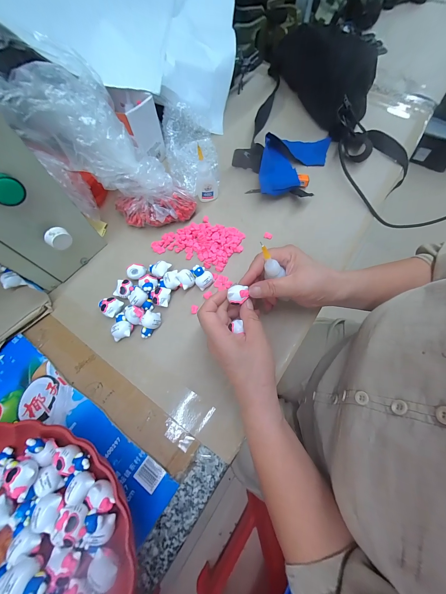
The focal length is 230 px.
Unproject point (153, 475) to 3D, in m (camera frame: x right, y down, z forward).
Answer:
(-0.073, 0.188, 0.237)

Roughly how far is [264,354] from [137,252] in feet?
0.837

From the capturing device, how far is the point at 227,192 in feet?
1.302

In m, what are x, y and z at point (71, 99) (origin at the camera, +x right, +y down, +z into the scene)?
(-0.168, -0.219, 0.250)

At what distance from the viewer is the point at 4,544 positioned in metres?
0.213

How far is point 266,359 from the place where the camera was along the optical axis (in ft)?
0.756

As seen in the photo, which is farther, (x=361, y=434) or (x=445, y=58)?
(x=445, y=58)

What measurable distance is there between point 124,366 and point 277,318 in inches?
8.18

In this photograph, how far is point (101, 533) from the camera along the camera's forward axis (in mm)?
198

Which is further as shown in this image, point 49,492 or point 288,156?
point 288,156

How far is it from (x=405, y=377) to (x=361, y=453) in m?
0.074

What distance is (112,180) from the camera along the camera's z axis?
11.95 inches

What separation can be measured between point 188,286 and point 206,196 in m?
0.171

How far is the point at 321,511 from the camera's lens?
0.659 feet

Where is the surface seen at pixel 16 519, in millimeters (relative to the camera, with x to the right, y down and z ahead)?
(-191, 206, 208)

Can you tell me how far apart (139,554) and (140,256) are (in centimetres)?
34.7

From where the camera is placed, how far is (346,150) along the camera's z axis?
43.8 cm

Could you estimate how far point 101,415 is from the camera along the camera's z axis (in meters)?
0.261

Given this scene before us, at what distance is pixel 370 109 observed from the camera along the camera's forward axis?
0.479 m

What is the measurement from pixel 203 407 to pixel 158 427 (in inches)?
2.13

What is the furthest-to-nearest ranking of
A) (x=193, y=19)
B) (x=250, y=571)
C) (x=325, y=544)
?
(x=250, y=571), (x=193, y=19), (x=325, y=544)

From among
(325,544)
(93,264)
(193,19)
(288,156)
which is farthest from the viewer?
(193,19)

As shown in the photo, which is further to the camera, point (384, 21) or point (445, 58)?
point (445, 58)
